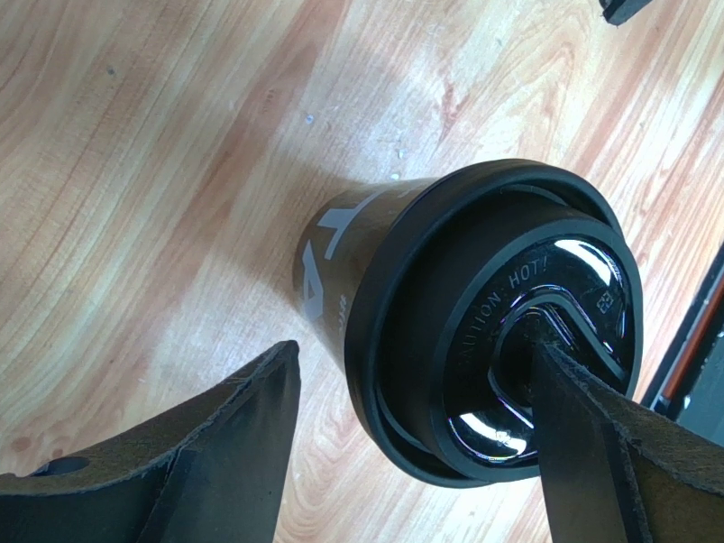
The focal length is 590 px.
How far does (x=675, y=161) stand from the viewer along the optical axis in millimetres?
302

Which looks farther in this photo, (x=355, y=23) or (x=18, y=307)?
(x=355, y=23)

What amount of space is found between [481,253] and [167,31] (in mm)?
131

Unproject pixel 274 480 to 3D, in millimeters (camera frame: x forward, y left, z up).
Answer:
(124, 18, -44)

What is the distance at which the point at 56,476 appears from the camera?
71 mm

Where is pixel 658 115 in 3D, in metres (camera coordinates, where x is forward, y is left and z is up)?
(0.290, -0.153, 0.081)

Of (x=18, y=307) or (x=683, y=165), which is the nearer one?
(x=18, y=307)

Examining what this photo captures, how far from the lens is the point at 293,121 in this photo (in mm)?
215

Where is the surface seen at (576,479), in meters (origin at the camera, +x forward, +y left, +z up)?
(0.100, -0.038, -0.037)

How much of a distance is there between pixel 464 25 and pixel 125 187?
14.3 centimetres

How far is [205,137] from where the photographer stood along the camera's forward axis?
0.20m

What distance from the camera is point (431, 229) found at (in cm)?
13.3

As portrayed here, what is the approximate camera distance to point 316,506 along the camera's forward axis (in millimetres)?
251

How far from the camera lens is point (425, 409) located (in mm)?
130

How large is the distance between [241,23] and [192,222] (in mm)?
69

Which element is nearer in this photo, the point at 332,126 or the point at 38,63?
the point at 38,63

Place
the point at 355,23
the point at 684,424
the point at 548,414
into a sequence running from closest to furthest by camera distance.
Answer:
the point at 548,414, the point at 355,23, the point at 684,424

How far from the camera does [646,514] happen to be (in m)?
0.07

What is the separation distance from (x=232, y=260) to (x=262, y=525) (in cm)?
11.8

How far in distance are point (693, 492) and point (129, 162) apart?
7.30 inches

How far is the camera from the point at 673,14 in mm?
280

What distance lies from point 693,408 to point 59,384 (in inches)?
13.71

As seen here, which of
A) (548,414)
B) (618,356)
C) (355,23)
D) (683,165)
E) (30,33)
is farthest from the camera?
(683,165)
